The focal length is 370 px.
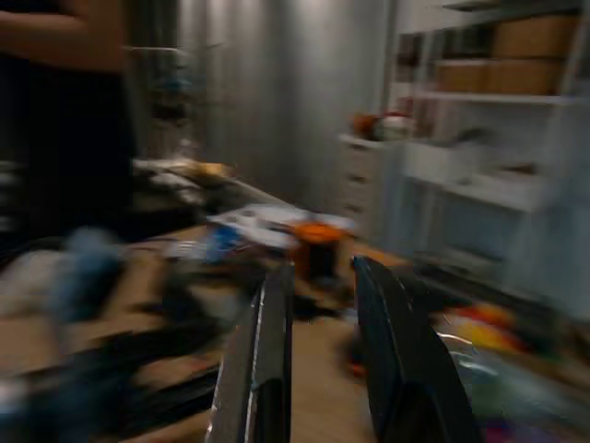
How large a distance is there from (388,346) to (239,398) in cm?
3.0

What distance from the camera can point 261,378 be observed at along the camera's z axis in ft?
0.217

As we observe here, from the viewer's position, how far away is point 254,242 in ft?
2.232

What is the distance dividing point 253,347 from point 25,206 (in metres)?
1.010

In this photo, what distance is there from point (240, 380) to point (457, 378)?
0.039 m

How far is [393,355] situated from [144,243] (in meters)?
0.752

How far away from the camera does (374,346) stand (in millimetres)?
81

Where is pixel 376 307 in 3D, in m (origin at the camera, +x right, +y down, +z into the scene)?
(0.018, 0.020, 0.084)

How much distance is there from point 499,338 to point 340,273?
276 millimetres

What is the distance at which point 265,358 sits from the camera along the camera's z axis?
6.9 centimetres

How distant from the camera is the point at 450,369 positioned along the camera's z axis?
68 millimetres

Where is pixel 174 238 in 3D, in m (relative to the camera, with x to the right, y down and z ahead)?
(-0.238, 0.042, 0.738)

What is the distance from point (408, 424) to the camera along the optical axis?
0.068 metres

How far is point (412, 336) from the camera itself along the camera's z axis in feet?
0.241

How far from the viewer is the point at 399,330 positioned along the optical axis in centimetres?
7.4

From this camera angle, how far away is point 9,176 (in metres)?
0.880

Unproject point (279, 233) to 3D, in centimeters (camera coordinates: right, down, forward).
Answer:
(-2.9, 3.2, 71.7)
